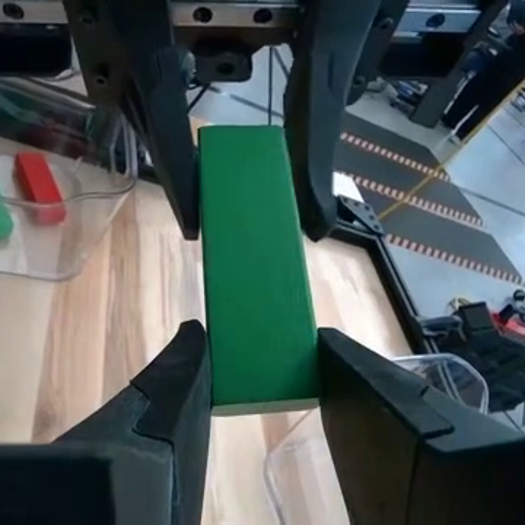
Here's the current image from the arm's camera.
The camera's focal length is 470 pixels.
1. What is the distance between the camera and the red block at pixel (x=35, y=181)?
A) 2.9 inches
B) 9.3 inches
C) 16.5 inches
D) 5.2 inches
C) 16.5 inches
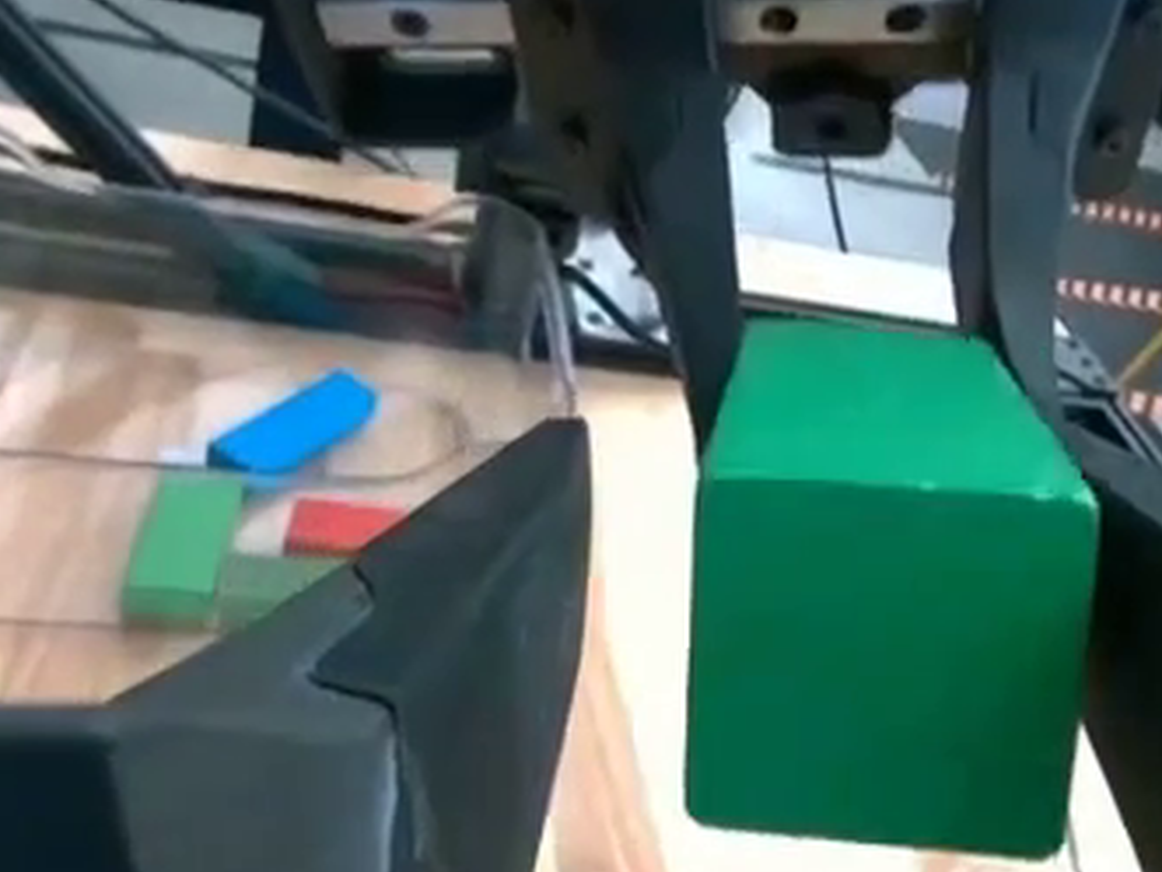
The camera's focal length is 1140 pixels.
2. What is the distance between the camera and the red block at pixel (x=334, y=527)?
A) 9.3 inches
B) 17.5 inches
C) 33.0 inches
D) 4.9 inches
B) 17.5 inches
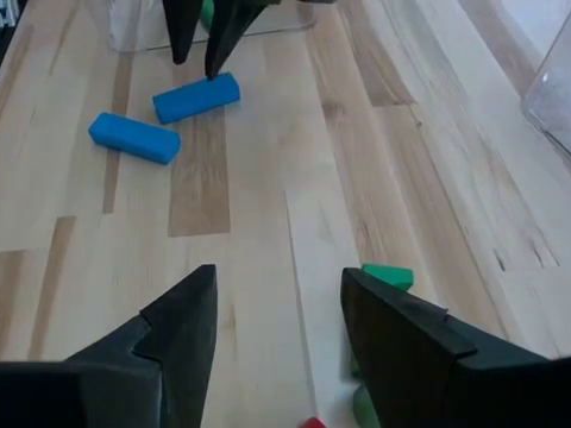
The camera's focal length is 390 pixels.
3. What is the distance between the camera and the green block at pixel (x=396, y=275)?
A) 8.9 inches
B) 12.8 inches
A) 8.9 inches
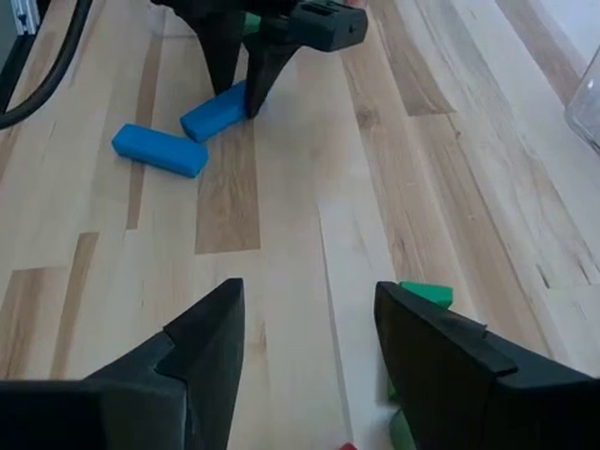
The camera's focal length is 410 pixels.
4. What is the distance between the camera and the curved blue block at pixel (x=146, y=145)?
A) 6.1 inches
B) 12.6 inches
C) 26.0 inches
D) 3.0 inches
B) 12.6 inches
